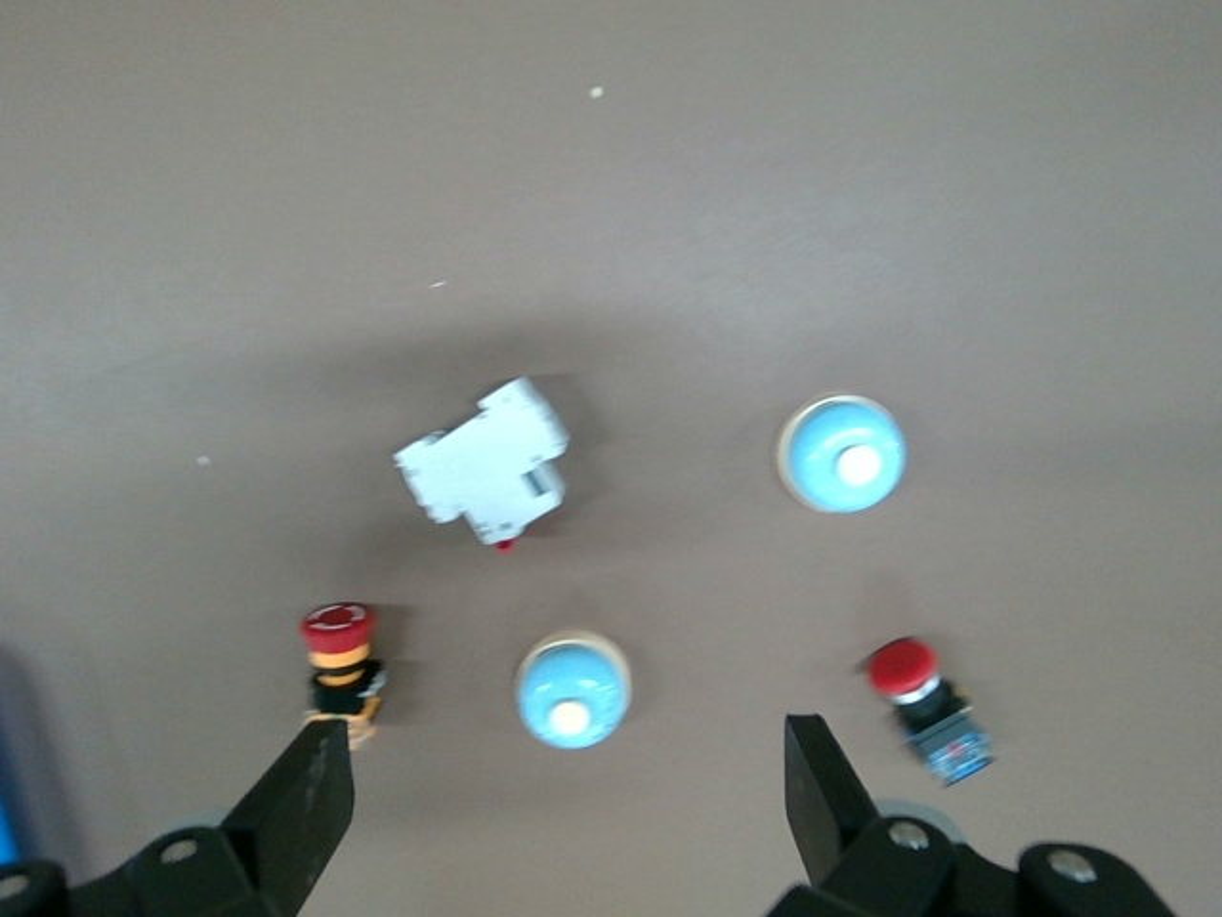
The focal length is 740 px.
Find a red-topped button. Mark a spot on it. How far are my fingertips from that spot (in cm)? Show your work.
Where the fingertips would meet: pixel (566, 730), depth ≈ 16.4 cm
Red-topped button: pixel (905, 663), depth ≈ 40.8 cm
Ahead = object depth - fingertip depth = 40.8 - 16.4 = 24.4 cm
Right of the fingertips ≈ 17.2 cm
Down from the fingertips ≈ 5.3 cm
Distance = √(ahead² + right² + down²) = √(24.4² + 17.2² + 5.3²) = 30.3 cm
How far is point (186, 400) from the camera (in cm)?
40.7
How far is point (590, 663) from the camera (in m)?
0.407
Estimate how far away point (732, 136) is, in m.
0.377
